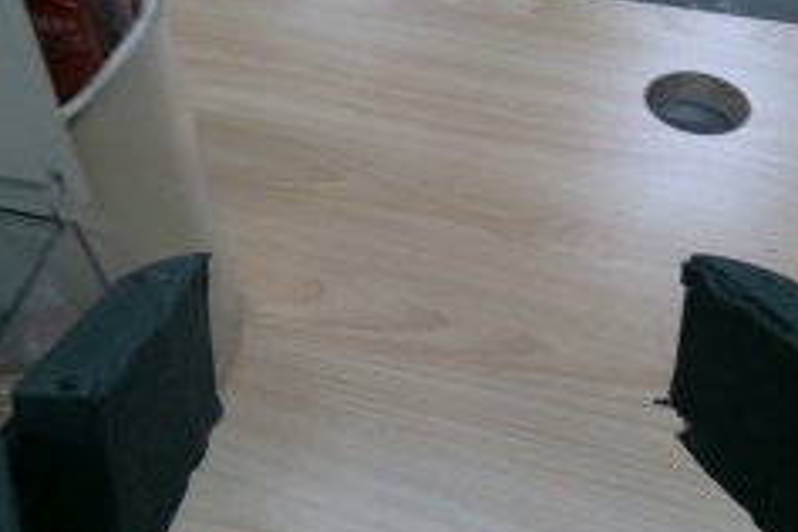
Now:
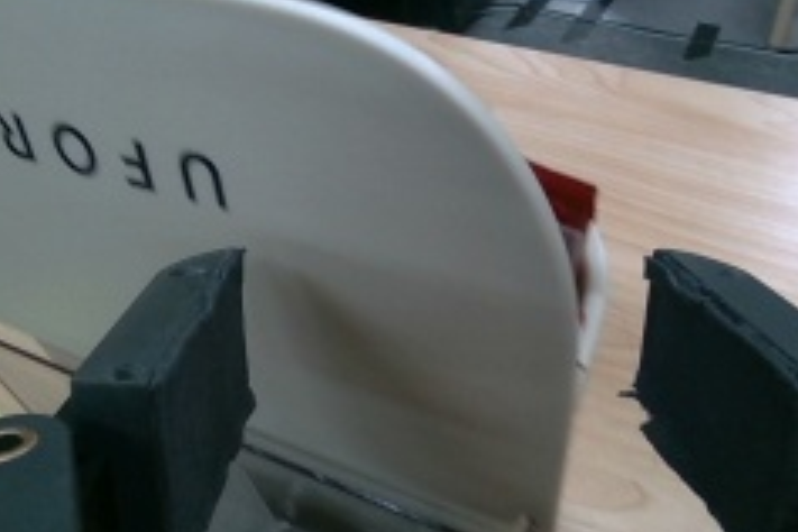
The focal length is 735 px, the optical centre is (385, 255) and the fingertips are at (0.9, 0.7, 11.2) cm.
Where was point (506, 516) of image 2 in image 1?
[43, 185]
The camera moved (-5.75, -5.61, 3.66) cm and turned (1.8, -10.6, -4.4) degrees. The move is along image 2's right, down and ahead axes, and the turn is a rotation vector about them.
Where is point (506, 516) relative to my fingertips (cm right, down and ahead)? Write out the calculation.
Match in image 1: (43, 185)
Lens distortion: small
With the camera's turn undone = (43, 185) rotated by (-1.8, 10.6, 4.4) degrees = (202, 193)
Disparity in y = 193 − 516 = -323 px
Pixels from centre = 193 − 255 = -62 px
Depth = (focal length × move down − pixels from centre × move ahead) ÷ disparity = (735 × (-5.61) − (-62) × 3.66) ÷ (-323) = (-4123.35 − (-226.92)) ÷ (-323) = -3896.43 ÷ (-323) = 12.1 cm
Right of the camera = (x − centre x) × depth ÷ focal length = (506 − 385) × 12.1 ÷ 735 = 2.0 cm
Down from the camera = (y − centre y) × depth ÷ focal length = (516 − 255) × 12.1 ÷ 735 = 4.3 cm
Offset = (right, down, depth) − fingertips = (2.0, 4.3, 12.1) − (0.9, 0.7, 11.2) = (1.1, 3.6, 0.9) cm
Between the fingers? no
